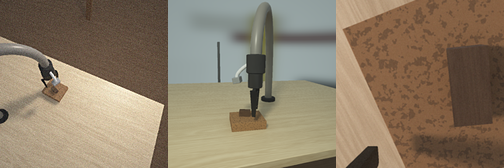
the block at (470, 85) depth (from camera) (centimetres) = 11.2
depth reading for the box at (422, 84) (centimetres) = 14.0
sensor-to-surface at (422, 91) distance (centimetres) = 14.1
